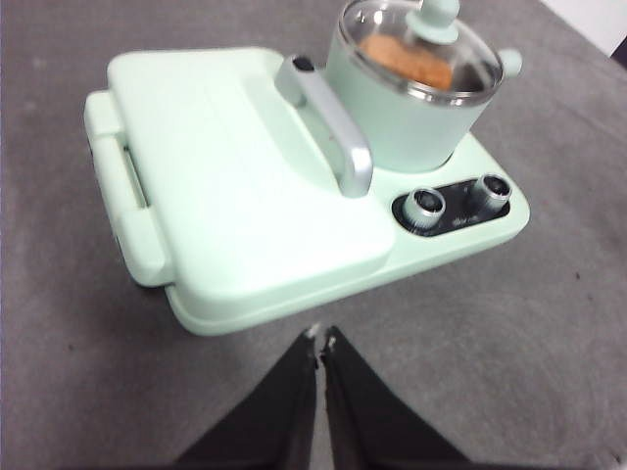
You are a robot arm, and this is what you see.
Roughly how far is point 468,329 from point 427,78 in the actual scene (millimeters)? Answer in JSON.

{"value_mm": 228}

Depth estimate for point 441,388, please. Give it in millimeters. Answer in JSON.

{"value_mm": 364}

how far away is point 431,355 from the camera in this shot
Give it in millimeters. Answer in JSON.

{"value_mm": 379}

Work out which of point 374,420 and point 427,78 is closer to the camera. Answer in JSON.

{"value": "point 374,420"}

